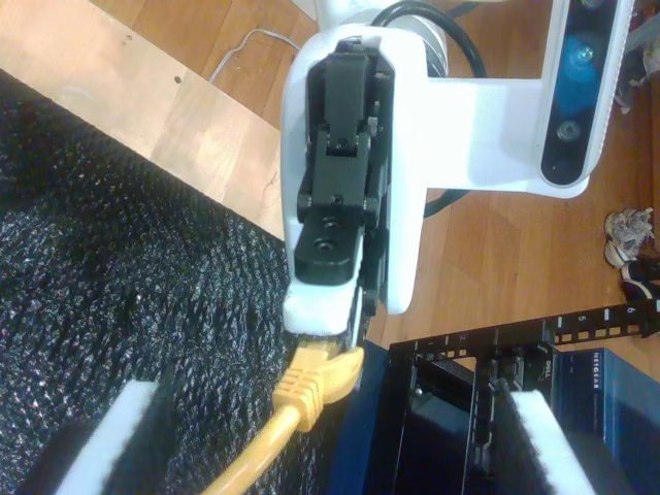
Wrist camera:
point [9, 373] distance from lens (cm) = 43.4
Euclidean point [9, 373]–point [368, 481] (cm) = 38.9
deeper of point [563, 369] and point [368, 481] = point [368, 481]
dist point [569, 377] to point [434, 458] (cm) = 23.6
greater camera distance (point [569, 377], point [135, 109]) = point [135, 109]
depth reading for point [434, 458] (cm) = 71.0
